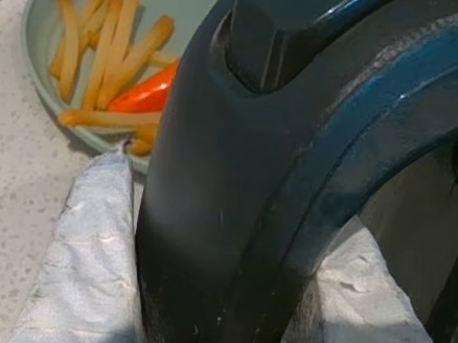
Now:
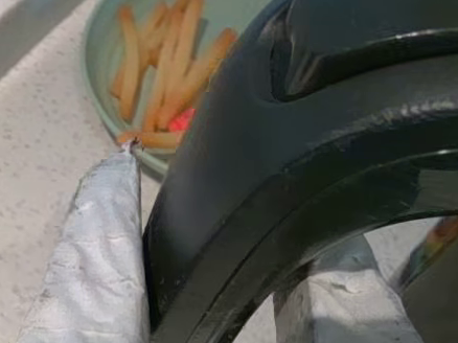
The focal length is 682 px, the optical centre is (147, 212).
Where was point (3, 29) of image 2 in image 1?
out of view
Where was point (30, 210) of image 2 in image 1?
out of view
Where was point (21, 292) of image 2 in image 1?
out of view
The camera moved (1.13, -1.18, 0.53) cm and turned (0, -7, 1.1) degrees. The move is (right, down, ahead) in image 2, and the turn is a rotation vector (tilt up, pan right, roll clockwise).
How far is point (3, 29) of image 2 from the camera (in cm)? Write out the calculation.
Match in image 1: out of view, so can't triangulate
Estimated depth: about 39.2 cm
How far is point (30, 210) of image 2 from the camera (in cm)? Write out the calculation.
Match in image 1: out of view, so can't triangulate
Estimated depth: about 35.9 cm
